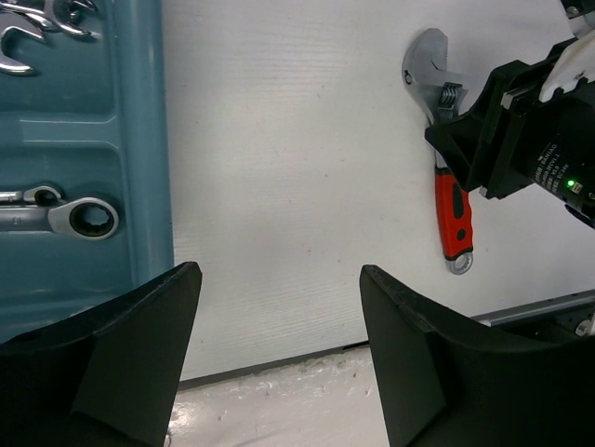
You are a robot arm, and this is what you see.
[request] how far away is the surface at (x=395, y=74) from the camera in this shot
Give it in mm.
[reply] Approximately 310 mm.
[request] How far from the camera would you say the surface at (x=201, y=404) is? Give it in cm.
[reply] 36.2 cm.
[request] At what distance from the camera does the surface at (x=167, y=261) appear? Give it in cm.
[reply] Roughly 21.0 cm.
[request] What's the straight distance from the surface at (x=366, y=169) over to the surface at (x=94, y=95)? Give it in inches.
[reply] The distance is about 8.7 in.
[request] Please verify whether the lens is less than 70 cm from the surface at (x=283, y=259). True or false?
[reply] true
